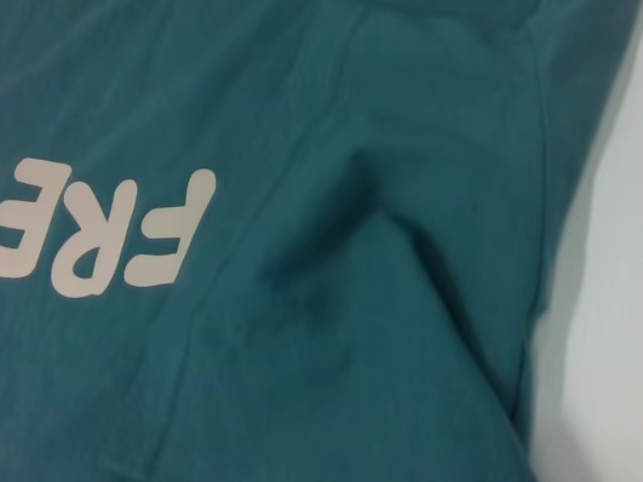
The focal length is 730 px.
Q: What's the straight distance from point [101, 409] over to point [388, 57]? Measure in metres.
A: Approximately 0.165 m.
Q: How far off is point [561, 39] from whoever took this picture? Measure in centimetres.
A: It's roughly 25.0 cm from the lens.
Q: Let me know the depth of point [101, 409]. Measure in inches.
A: 10.2 in from the camera.
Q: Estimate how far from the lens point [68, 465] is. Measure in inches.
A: It's roughly 10.1 in from the lens.
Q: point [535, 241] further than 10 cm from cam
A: Yep.
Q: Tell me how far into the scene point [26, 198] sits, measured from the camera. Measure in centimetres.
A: Its depth is about 31.8 cm.
